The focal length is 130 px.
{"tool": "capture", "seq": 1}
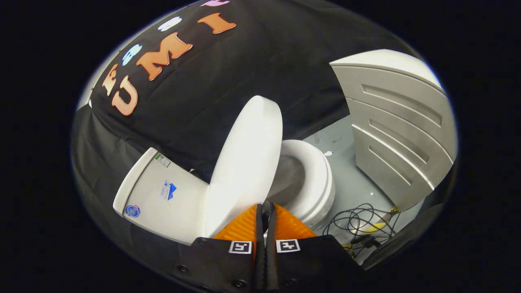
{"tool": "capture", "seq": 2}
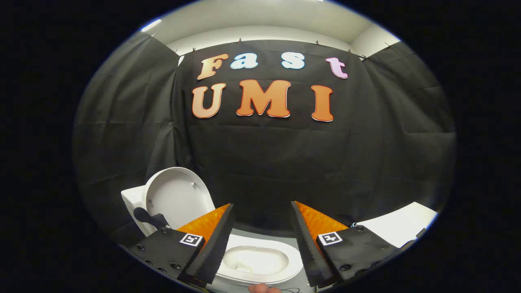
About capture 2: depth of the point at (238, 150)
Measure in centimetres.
107.3 centimeters

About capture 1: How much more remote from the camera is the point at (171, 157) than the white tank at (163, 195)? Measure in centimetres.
79.3 centimeters

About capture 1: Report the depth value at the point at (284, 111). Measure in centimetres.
108.1 centimeters

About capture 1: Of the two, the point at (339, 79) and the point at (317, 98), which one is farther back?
The point at (317, 98)

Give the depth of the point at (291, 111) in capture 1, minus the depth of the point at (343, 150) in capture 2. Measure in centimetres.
14.3 centimeters

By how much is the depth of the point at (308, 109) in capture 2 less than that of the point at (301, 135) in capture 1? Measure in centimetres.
29.3 centimeters

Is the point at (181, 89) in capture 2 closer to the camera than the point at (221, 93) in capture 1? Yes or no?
No

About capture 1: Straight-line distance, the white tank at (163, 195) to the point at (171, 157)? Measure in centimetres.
101.0 centimeters

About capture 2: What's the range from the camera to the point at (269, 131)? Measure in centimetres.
101.4 centimeters

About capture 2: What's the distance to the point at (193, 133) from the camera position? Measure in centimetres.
113.9 centimeters

